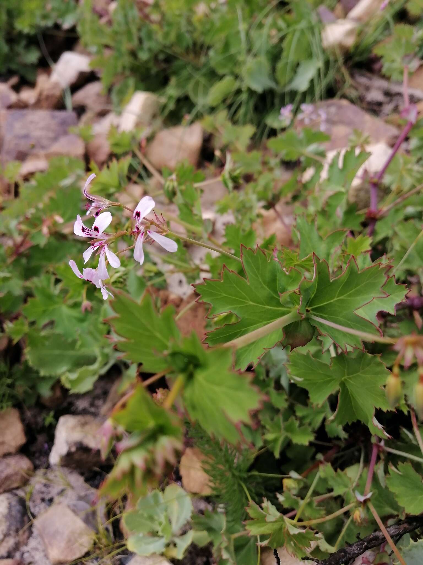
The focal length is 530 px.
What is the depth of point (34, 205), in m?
0.460
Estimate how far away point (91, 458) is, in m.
0.368
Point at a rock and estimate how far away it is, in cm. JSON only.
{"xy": [346, 124], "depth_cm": 48.6}
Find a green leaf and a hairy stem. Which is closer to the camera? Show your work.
Green leaf: at (250, 301), depth ≈ 24.1 cm
Hairy stem: at (263, 331), depth ≈ 20.9 cm
Depths: 20.9 < 24.1
Closer to the camera: hairy stem
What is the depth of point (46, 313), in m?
0.384
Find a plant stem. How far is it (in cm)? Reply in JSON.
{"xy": [354, 332], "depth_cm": 20.6}
